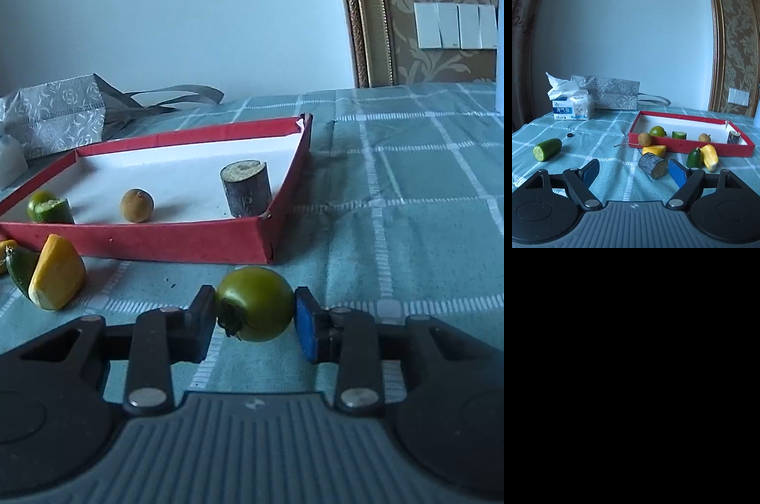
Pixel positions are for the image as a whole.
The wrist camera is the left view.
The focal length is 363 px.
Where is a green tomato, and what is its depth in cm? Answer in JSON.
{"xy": [255, 303], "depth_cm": 12.5}
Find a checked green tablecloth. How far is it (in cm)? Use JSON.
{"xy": [484, 236], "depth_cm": 20.0}
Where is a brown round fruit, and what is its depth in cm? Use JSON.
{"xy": [137, 205], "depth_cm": 28.4}
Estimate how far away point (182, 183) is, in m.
0.349
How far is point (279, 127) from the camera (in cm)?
36.6
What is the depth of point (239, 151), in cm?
38.2
